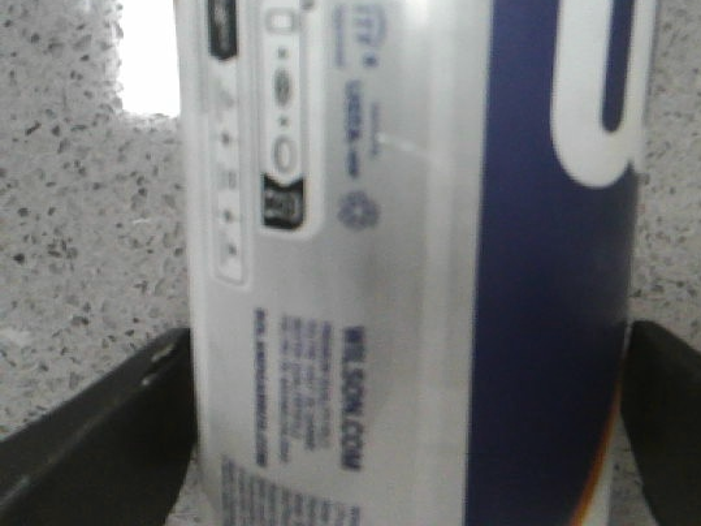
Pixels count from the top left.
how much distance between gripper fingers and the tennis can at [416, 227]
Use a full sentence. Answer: The tennis can at [416, 227] is located 5.3cm from the end effector's fingertips.
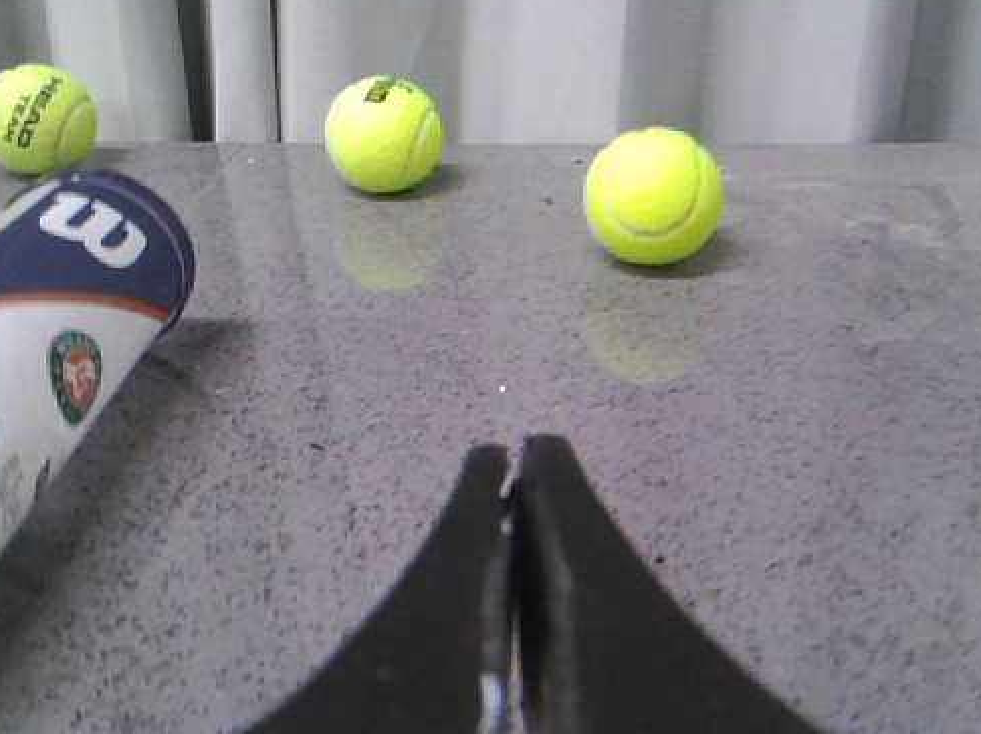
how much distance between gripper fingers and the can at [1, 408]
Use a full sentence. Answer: The can at [1, 408] is located 21.9cm from the end effector's fingertips.
